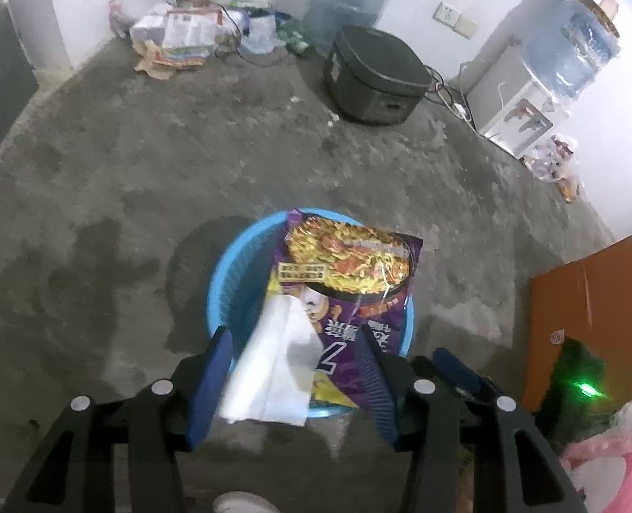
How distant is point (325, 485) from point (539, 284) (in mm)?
845

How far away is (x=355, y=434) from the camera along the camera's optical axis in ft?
1.608

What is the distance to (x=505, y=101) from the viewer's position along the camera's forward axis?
77.5 centimetres

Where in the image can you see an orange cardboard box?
(585,319)

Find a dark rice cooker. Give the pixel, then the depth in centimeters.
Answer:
(373, 80), 58.0 centimeters

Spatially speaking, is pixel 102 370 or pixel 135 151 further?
pixel 135 151

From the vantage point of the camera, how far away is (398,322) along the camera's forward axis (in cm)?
32.1

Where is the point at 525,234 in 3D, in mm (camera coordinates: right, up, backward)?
(741, 82, -825)

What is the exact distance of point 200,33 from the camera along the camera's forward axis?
0.618 m

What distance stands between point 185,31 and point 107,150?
0.441 meters

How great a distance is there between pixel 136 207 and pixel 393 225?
571 mm

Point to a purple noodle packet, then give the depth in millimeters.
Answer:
(353, 263), 330 millimeters

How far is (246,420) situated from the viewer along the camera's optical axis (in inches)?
17.67

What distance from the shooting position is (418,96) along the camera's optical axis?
643mm

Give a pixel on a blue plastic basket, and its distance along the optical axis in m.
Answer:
[218, 291], 0.301 m

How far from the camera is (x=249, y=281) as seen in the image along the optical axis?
14.69 inches

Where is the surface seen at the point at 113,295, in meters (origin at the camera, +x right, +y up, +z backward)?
(-0.382, -0.073, -0.446)

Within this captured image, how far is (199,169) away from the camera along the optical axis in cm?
57.3

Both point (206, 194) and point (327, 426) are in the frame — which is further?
point (206, 194)

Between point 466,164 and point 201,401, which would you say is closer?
point 201,401

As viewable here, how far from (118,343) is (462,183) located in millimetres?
970
